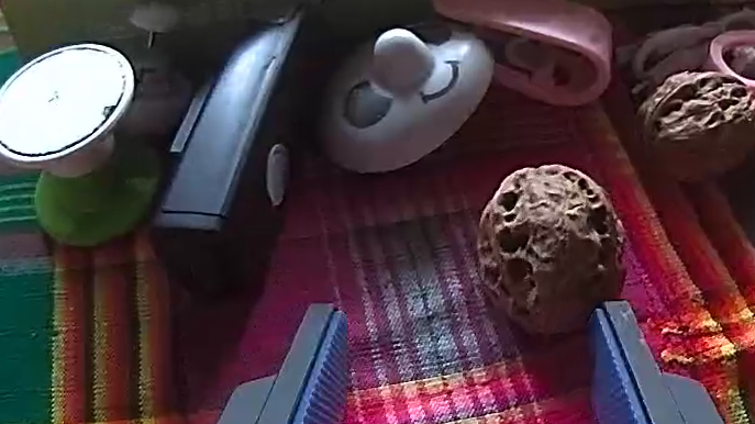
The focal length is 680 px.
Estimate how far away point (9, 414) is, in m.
0.107
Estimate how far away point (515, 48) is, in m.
0.168
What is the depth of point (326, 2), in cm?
16.2
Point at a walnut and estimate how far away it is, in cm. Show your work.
Pixel: (546, 233)
Opposite edges: (551, 165), (551, 333)
Size in pixels = 333 − 165 = 168 px
Physical size ≈ 3.2 cm
Distance from the camera = focal length × physical size / size in pixels = 680 × 3.2 / 168 = 13.0 cm
